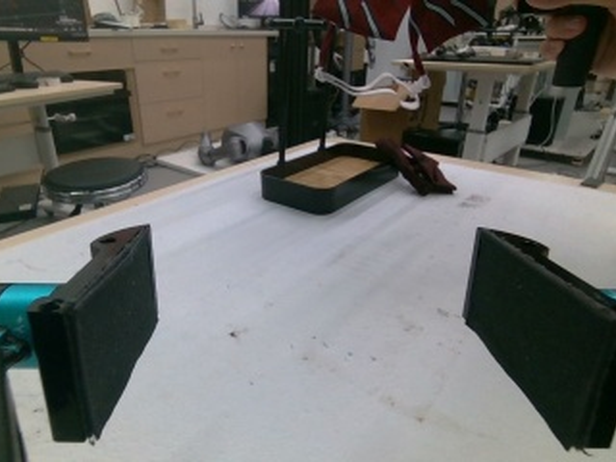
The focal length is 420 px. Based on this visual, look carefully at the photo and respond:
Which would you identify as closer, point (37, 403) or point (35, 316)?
point (35, 316)

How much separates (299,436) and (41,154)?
1.979 m

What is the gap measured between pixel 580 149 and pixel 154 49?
3.031 metres

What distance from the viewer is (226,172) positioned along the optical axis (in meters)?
0.577

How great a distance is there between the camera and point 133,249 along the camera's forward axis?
87 millimetres

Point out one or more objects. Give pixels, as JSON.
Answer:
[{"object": "tie", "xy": [414, 164]}, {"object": "tray", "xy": [330, 178]}]

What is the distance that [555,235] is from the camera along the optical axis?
0.427 metres

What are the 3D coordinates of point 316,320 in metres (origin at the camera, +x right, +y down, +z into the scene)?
(0.005, 0.061, 0.286)

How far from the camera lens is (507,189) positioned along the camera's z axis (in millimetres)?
546

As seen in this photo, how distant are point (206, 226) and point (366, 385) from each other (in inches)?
9.60

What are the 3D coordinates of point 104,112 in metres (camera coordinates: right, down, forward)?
(-1.289, -0.752, 2.535)

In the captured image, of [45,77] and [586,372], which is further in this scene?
[45,77]

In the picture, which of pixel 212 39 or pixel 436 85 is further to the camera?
pixel 212 39

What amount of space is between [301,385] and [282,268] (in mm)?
129

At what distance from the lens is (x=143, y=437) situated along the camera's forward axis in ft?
0.642

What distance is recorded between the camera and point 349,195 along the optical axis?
0.477 m

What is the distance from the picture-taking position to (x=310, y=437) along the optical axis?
20.4 centimetres

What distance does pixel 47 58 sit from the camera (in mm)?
2146
